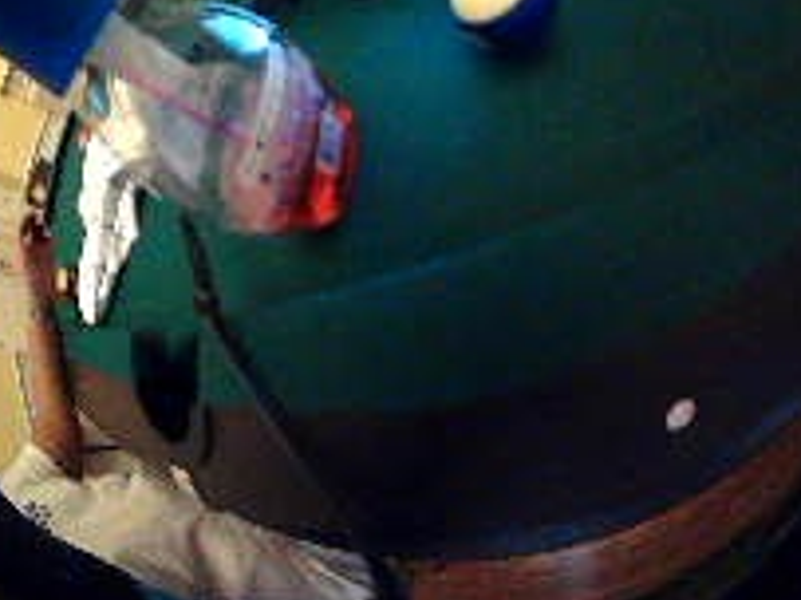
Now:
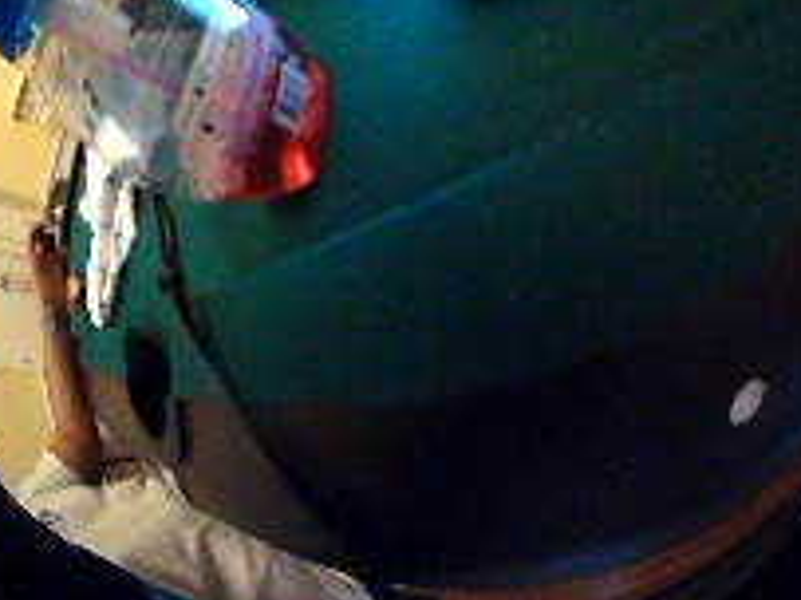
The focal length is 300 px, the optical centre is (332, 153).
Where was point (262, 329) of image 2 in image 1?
[301, 353]
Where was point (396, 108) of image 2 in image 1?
[420, 160]
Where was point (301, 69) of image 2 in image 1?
[336, 113]
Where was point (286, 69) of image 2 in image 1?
[325, 116]
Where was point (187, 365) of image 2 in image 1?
[218, 378]
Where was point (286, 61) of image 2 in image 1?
[324, 107]
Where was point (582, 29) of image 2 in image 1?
[589, 111]
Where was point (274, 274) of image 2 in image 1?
[315, 307]
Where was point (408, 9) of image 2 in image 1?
[436, 64]
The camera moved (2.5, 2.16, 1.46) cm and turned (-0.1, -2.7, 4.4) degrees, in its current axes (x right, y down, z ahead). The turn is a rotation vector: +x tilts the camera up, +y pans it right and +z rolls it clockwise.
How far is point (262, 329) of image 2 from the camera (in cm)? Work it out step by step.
Match in image 1: (301, 353)
Lens distortion: too large to triangulate
Estimated depth ≈ 10.0 cm
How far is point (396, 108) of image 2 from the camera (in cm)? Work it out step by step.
Match in image 1: (420, 160)
Lens distortion: small
Corrected for the turn = (420, 160) rotated by (0.1, 2.7, -4.4) degrees = (436, 152)
Shift in y = 152 - 108 = 44 px
Pixels from centre = 152 - 153 = -1 px
Depth = (focal length · move down - pixels from centre · move ahead) / shift = (300 · 2.16 - (-1) · 1.46) / 44 = (648 - (-1.46)) / 44 = 649.46 / 44 = 14.8 cm
